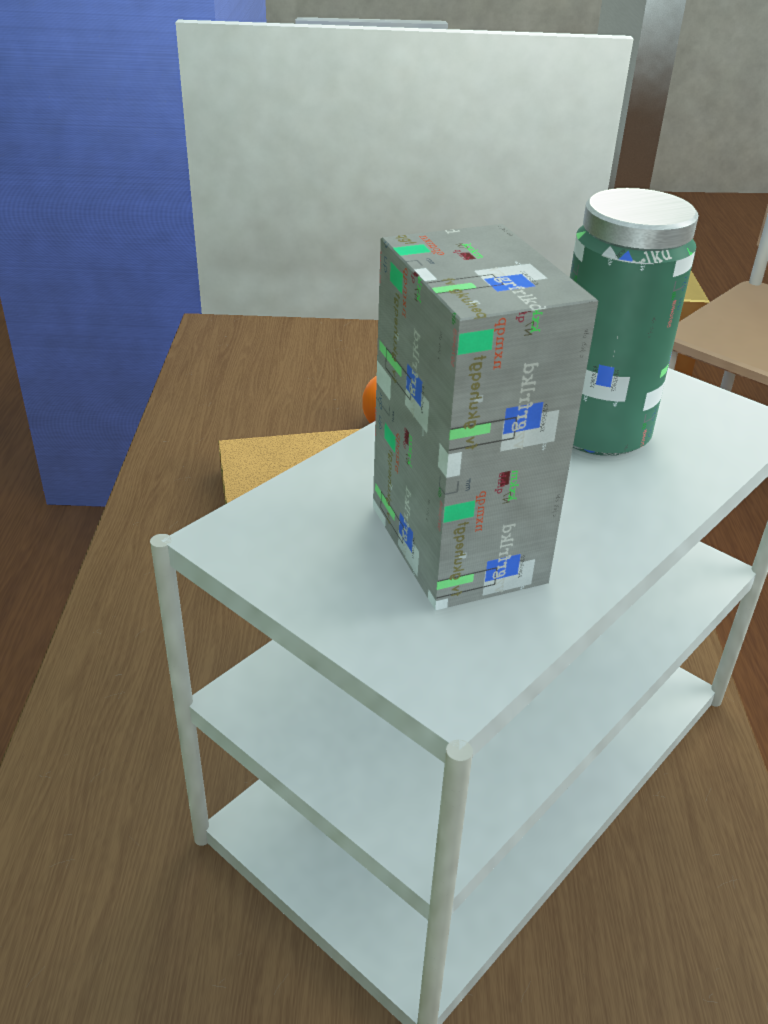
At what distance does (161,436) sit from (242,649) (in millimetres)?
373

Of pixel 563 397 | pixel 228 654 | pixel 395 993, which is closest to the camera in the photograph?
pixel 563 397

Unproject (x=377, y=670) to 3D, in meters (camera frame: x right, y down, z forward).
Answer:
(-0.003, 0.077, 0.472)

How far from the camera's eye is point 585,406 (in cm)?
60.7

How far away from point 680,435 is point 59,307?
1.614 meters

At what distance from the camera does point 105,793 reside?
0.746 metres

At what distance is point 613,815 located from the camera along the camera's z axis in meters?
0.733

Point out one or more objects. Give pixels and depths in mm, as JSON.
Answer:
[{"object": "box", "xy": [476, 407], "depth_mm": 437}]

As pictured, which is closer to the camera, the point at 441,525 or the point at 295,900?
the point at 441,525

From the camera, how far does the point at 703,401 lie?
2.260ft

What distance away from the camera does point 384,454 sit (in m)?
0.536

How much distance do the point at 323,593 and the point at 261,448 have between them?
1.851ft

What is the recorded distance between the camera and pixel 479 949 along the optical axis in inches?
25.18

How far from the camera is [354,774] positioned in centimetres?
58.6

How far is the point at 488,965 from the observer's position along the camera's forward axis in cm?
64.2

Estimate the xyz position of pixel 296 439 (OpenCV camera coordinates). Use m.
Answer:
(-0.097, -0.080, 1.075)

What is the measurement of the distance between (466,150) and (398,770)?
1.102 meters

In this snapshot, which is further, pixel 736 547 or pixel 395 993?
pixel 736 547
